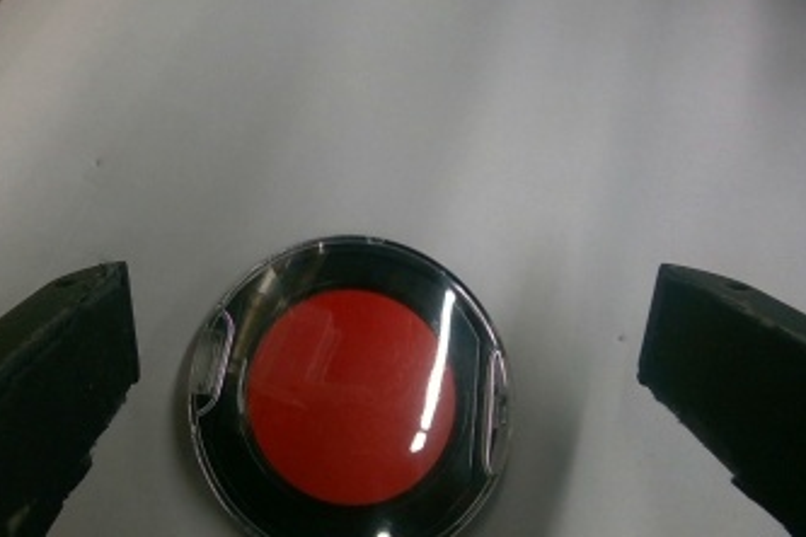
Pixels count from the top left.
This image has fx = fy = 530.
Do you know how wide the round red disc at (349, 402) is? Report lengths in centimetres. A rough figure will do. I'd put it at 4 centimetres.
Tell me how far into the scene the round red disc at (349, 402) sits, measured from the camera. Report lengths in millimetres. The depth is 103 millimetres.
